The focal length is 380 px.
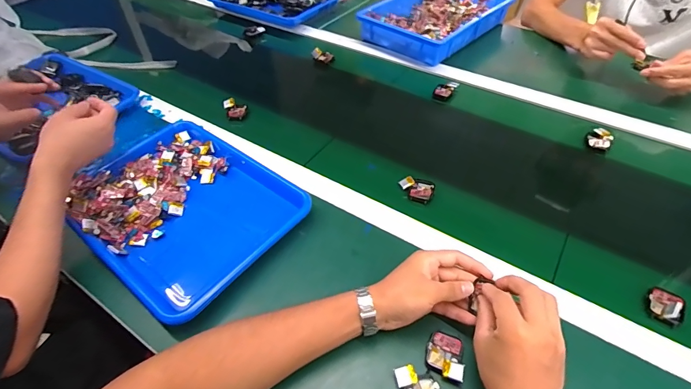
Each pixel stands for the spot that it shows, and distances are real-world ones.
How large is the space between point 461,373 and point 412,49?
696mm

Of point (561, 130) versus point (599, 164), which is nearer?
point (561, 130)

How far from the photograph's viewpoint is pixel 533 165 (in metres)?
1.210

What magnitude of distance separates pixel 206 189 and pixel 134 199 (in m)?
0.102

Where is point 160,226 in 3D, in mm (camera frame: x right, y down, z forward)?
(-269, 47, 550)

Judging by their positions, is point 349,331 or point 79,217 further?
point 79,217

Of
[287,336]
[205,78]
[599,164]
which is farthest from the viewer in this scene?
[205,78]

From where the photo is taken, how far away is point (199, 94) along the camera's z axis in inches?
52.16

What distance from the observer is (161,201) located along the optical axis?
0.562 meters

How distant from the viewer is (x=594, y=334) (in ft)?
1.441

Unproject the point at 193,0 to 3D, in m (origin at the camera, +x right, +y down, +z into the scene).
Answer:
(-0.472, -0.601, 1.174)

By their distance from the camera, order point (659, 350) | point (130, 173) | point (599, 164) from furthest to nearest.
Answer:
point (599, 164)
point (130, 173)
point (659, 350)

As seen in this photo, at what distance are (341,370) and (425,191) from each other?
28.6cm

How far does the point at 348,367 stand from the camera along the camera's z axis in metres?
0.426

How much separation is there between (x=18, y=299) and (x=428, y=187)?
0.524 metres

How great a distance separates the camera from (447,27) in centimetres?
87.5

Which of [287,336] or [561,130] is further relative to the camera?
[561,130]

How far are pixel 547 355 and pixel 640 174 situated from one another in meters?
0.889

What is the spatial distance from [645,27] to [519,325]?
920 millimetres

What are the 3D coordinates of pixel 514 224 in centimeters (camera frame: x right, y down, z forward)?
(25.1, 4.4, 56.1)

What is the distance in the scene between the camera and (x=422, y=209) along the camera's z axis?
579 mm

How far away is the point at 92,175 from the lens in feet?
1.918

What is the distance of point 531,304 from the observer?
35.4 cm
